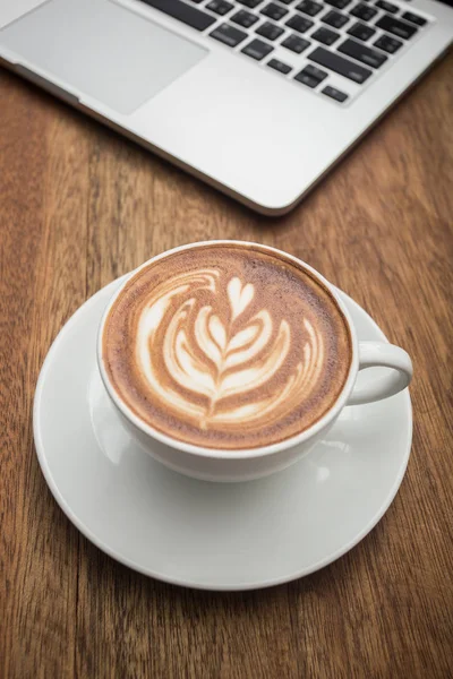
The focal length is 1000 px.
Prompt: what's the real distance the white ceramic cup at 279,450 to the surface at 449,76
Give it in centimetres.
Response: approximately 31.1 cm

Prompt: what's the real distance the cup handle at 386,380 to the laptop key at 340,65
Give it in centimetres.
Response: approximately 21.3 cm

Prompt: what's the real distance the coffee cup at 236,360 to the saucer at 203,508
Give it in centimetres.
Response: approximately 6.2 cm

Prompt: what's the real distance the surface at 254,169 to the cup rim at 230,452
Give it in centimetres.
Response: approximately 18.5 cm

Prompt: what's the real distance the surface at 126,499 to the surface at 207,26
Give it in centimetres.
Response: approximately 29.1 cm

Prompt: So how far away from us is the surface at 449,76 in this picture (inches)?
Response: approximately 22.9 in

